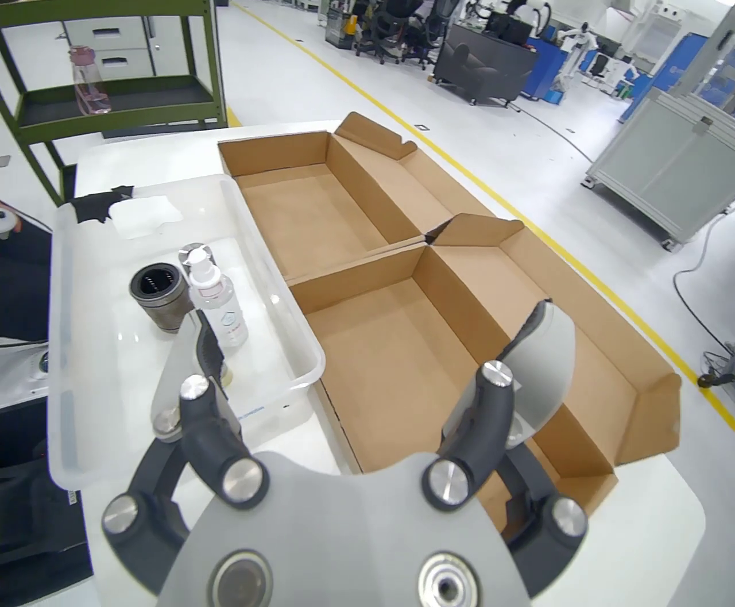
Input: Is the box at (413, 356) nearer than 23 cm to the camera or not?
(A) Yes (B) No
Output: (B)
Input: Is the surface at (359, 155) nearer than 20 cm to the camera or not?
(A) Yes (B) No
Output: (B)
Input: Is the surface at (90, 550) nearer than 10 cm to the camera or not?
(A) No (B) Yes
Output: (A)
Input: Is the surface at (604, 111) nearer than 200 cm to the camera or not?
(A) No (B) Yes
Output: (A)
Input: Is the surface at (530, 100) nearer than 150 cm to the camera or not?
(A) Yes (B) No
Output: (B)
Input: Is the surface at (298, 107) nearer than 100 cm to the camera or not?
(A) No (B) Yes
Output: (A)
